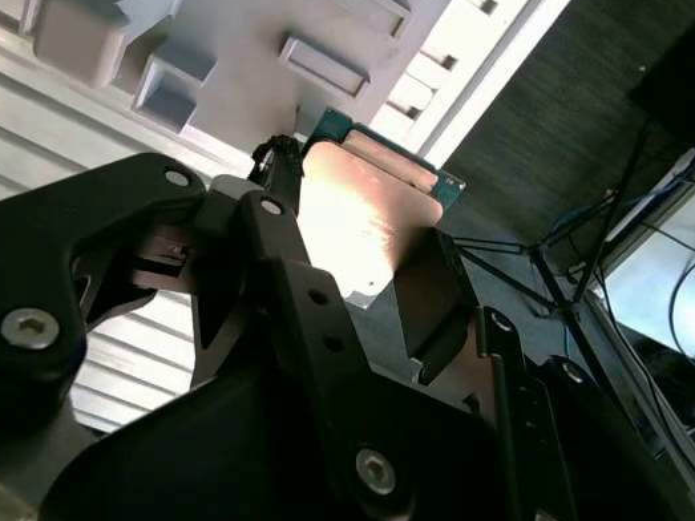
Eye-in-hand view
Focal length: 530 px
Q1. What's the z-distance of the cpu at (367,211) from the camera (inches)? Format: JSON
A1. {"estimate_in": 6.0}

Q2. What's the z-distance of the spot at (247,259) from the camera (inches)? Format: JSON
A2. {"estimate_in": 3.9}

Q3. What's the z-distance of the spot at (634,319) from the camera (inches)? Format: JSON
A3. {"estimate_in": 57.1}

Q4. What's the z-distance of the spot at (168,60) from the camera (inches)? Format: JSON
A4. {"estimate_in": 11.6}

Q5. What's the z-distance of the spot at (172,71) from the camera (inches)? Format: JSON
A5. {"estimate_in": 11.6}

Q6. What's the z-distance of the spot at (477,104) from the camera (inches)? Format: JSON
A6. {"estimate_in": 14.0}

